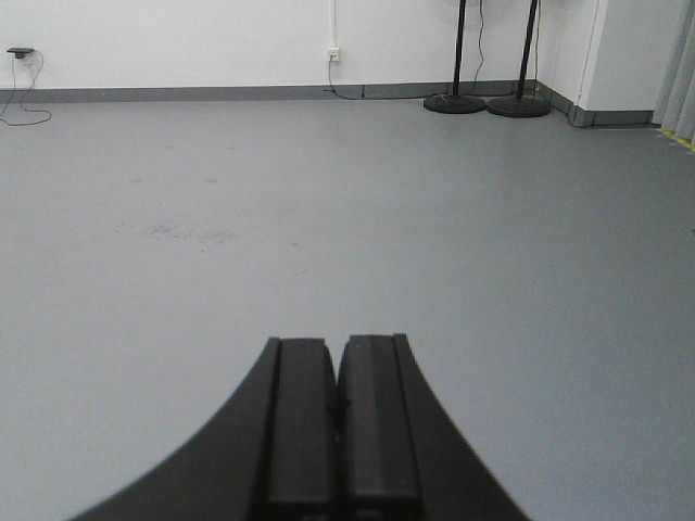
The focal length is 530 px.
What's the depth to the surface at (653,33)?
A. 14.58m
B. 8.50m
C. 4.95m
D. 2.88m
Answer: D
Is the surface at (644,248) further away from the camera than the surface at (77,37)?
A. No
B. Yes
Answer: A
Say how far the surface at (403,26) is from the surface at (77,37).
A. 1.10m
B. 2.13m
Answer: B
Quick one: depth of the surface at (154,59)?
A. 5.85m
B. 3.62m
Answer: B
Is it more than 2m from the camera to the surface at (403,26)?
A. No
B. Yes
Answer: B
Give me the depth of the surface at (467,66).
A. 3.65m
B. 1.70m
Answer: A
